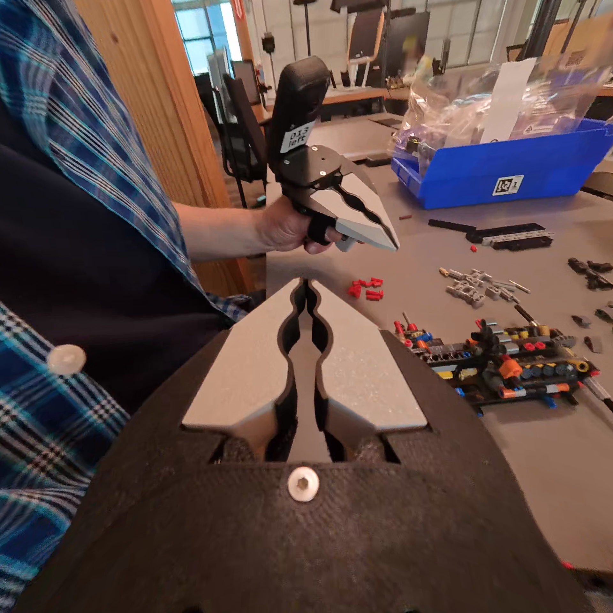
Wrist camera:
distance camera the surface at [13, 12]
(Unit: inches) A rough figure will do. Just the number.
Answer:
6
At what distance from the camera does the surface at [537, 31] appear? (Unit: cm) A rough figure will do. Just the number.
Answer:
77
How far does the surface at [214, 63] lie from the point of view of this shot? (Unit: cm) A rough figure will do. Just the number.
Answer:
137
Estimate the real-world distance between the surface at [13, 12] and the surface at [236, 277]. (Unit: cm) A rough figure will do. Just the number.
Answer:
66
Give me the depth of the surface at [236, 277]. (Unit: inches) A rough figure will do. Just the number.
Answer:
32
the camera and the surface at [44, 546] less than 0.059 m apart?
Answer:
No
